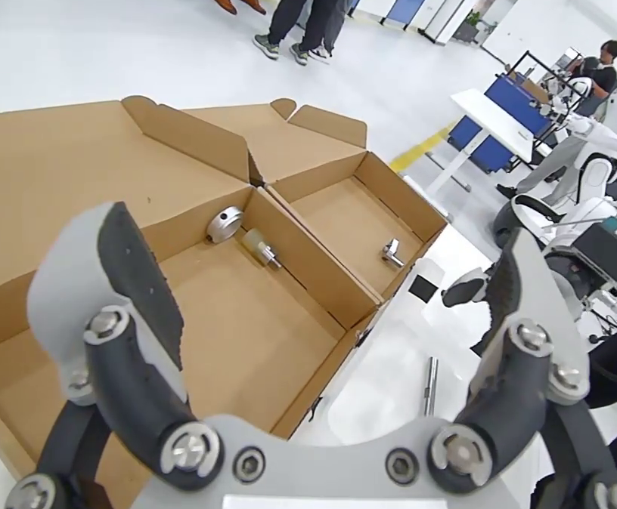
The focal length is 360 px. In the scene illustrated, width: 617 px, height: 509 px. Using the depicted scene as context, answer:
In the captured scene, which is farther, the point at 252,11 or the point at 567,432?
the point at 252,11

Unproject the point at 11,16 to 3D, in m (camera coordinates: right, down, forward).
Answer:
(-1.359, -1.073, 1.496)

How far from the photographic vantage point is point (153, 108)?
1.615ft

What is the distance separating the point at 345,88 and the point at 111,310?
3179 mm

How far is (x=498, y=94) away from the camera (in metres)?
2.91

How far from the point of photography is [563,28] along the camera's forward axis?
16.647 ft

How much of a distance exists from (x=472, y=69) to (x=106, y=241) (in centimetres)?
652.4

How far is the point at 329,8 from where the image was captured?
2464mm

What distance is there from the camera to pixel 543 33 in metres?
5.25

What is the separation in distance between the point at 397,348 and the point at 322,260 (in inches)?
6.34

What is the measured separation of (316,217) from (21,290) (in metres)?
0.39

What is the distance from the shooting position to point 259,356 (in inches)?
15.20

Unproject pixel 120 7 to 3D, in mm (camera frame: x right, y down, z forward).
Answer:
(-1119, -1449, 1975)

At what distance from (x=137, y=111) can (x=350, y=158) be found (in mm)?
356

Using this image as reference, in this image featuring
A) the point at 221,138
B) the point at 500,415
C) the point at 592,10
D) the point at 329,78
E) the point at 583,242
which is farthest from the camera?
the point at 592,10

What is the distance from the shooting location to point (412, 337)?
20.38 inches

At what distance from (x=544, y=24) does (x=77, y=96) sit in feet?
22.43

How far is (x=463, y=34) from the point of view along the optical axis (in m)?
5.73

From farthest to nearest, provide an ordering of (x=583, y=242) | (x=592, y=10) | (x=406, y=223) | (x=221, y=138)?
1. (x=592, y=10)
2. (x=406, y=223)
3. (x=221, y=138)
4. (x=583, y=242)

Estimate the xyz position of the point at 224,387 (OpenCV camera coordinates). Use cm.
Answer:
(-7.7, 12.1, 34.8)

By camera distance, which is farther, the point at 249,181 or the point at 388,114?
the point at 388,114

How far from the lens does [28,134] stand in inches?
15.75

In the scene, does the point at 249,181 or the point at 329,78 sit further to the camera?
the point at 329,78
